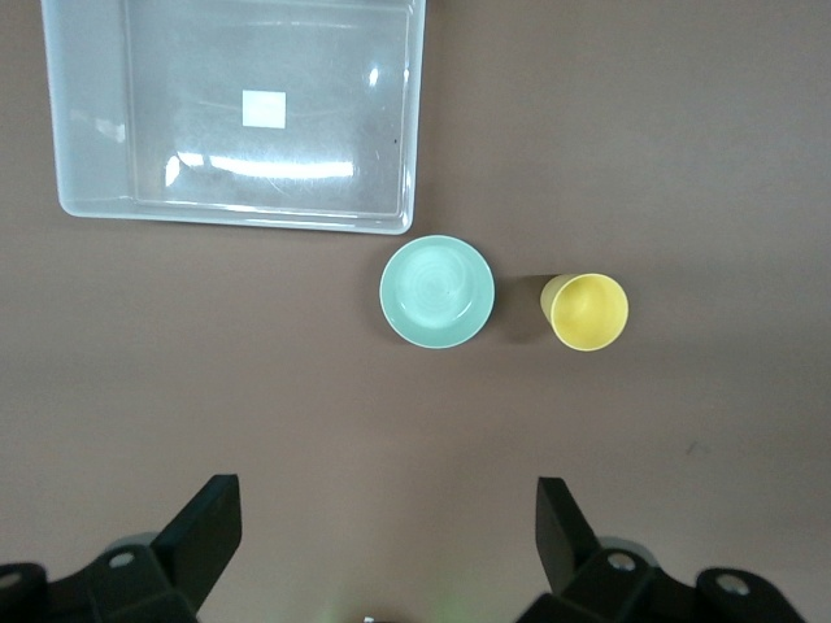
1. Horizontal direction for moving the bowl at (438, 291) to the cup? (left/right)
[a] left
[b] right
[b] right
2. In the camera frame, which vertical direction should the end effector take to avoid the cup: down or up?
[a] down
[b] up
[a] down
